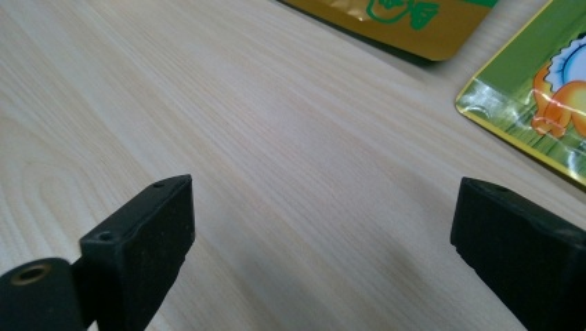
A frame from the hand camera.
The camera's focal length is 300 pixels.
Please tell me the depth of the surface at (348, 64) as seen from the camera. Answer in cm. 16.9
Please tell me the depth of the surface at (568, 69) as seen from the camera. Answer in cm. 13.9
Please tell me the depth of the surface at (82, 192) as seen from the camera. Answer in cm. 13.6
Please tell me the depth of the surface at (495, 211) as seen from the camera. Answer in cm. 7.4
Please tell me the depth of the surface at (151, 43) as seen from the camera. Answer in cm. 18.2
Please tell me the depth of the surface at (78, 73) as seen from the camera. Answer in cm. 17.2
